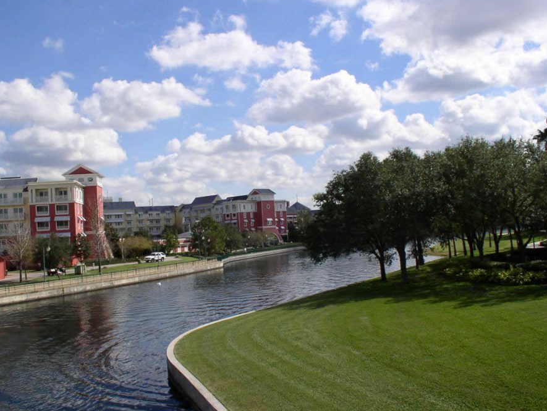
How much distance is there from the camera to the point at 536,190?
24.1 m

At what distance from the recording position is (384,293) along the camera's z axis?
2513 centimetres

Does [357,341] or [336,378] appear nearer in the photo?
[336,378]

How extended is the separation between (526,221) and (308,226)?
45.5 ft

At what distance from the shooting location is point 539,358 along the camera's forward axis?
35.3 ft

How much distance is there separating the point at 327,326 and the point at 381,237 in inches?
585

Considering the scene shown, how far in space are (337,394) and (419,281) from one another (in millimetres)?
18697

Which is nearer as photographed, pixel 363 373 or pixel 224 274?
pixel 363 373

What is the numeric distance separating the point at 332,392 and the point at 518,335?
5.43 m

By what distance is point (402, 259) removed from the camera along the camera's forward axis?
3012 cm

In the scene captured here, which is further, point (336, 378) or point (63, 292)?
point (63, 292)

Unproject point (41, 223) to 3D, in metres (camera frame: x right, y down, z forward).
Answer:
(-38.55, 3.04, 77.16)

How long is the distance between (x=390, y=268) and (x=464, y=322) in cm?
4190

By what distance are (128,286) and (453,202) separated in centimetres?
3990

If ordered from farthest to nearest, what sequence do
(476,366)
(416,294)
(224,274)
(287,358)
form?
(224,274) → (416,294) → (287,358) → (476,366)

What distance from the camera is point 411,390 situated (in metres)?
10.3

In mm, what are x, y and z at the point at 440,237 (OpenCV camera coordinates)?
(12160, 2363, 34833)

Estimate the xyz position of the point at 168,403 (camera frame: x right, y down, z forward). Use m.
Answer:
(-3.24, 6.11, 14.51)

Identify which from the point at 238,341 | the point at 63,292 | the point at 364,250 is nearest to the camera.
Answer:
the point at 238,341

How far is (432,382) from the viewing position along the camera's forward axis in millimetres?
10531

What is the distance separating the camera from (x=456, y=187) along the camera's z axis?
87.8 ft

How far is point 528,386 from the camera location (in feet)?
31.2

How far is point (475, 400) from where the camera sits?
30.7ft
